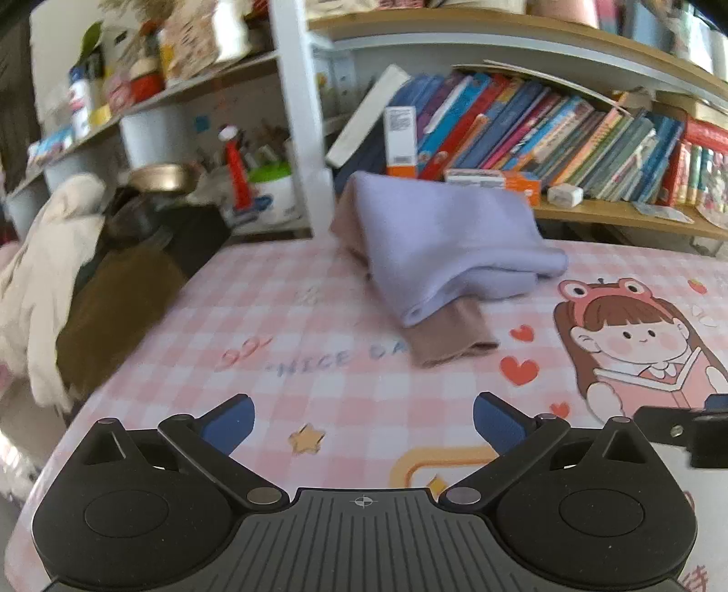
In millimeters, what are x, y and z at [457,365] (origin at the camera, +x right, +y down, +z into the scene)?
(77, 43, 272)

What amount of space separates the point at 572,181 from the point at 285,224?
50.2 centimetres

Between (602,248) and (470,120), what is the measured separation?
276mm

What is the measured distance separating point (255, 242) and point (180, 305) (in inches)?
7.95

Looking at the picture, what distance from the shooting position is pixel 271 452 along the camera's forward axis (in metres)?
0.223

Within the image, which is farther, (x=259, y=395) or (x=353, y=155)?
(x=353, y=155)

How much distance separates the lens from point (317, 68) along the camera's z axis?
1.593ft

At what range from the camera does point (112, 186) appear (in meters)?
0.786

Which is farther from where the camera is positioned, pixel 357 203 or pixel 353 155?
pixel 353 155

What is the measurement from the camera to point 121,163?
0.769m

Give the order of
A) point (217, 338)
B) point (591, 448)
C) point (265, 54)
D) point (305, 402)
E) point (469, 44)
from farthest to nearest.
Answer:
point (469, 44)
point (265, 54)
point (217, 338)
point (305, 402)
point (591, 448)

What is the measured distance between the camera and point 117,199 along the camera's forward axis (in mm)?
420

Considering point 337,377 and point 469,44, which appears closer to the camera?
point 337,377

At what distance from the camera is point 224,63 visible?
36.5cm

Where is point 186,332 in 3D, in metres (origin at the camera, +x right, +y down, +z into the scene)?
(-0.207, 0.022, 0.354)

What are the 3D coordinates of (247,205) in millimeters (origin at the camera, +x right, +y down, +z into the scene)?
(-193, -178, 515)

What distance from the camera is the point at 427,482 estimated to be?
0.635ft

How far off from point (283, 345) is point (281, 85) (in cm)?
62.9

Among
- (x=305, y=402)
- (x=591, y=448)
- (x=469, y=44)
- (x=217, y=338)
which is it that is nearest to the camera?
(x=591, y=448)

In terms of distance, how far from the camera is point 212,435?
0.325 ft

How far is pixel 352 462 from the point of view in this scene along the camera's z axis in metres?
0.213

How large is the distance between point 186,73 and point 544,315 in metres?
0.586

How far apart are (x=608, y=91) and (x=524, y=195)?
1.106 feet
